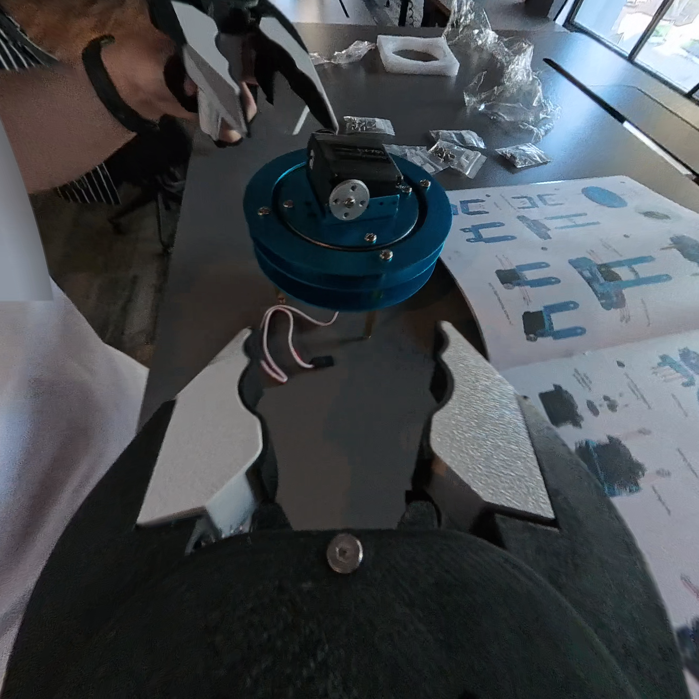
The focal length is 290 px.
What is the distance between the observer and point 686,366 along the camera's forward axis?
213mm

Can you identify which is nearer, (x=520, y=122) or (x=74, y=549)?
(x=74, y=549)

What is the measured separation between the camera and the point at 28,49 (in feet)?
3.852

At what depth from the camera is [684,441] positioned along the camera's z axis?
186 mm

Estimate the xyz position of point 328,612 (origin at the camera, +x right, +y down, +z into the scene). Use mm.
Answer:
(-3, 39, 43)

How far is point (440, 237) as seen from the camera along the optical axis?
15.9 cm

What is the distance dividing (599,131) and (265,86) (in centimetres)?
44.8

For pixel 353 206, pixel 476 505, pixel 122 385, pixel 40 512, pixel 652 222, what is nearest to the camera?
pixel 476 505

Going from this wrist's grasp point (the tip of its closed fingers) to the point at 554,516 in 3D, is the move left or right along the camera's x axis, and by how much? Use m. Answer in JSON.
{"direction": "right", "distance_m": 0.043}

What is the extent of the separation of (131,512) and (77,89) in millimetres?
392

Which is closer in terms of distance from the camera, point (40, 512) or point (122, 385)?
point (40, 512)

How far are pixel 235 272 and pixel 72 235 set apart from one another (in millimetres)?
2306

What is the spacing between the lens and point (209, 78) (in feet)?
0.625

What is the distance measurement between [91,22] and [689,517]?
588.2cm

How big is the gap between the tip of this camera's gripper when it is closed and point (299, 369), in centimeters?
6.0

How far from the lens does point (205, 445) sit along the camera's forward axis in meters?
0.074

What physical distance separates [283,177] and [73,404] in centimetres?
21.0

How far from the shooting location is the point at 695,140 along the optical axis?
40.8 centimetres

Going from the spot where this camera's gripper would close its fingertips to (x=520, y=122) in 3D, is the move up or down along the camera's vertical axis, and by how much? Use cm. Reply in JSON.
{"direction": "up", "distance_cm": 29.2}

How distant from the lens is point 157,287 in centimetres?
165.0

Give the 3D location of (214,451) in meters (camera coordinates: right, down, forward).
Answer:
(-0.033, 0.025, 0.072)

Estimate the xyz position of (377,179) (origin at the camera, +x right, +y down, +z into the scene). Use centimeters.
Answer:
(1.4, -8.4, 14.5)

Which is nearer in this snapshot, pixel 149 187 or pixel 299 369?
pixel 299 369

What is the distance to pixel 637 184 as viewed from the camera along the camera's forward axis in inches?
13.33

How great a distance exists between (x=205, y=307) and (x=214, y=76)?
150 millimetres

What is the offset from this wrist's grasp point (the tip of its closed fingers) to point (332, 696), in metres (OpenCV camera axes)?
(-0.001, 0.057, -0.116)

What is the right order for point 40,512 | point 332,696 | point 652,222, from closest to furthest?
1. point 332,696
2. point 40,512
3. point 652,222
